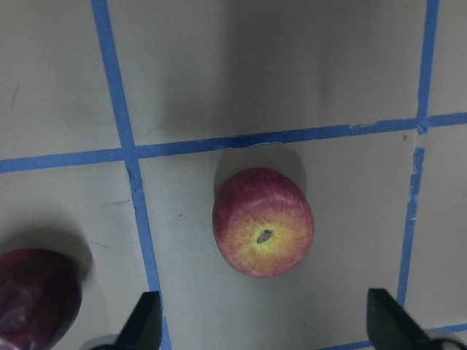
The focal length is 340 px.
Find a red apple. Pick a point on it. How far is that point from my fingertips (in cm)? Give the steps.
Where the fingertips would meet: at (261, 297), depth ≈ 16.0 cm
Red apple: at (263, 226), depth ≈ 22.5 cm
Ahead = object depth − fingertip depth = 22.5 − 16.0 = 6.5 cm
Right of the fingertips ≈ 0.6 cm
Down from the fingertips ≈ -2.4 cm
Total distance = √(ahead² + right² + down²) = √(6.5² + 0.6² + (-2.4)²) = 7.0 cm
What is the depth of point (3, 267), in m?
0.234
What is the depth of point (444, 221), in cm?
31.8
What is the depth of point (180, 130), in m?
0.256
